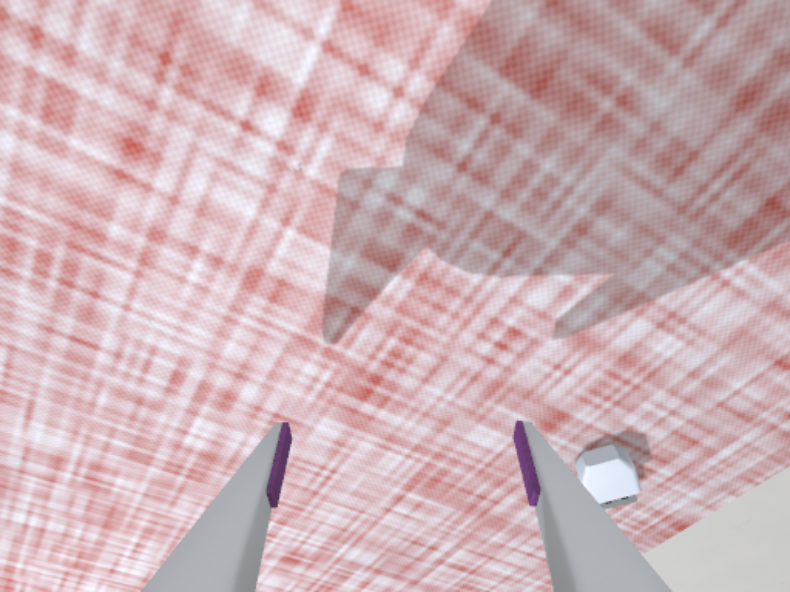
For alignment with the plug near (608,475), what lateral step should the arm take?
right by 7.2 centimeters

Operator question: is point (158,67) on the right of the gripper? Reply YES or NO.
NO

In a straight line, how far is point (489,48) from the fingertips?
roughly 9.7 centimeters

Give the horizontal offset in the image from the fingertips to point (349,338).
left by 1.6 centimeters

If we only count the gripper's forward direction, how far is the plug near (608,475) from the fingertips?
roughly 1.2 centimeters

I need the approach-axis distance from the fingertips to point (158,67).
roughly 2.5 centimeters

